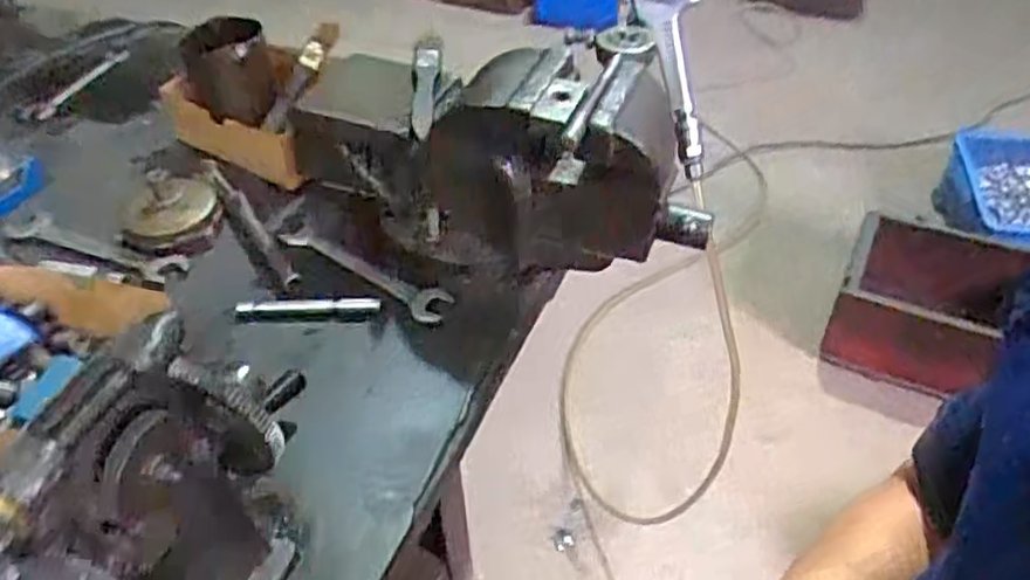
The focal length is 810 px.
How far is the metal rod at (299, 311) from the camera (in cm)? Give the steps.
Edges: (233, 310), (381, 308)
True span ≈ 11.1 cm
Span in pixels = √((381 - 233)² + (310 - 308)²) = 148 px
Distance = focal length · true span / span in pixels = 810 · 11.1 / 148 = 60.8 cm
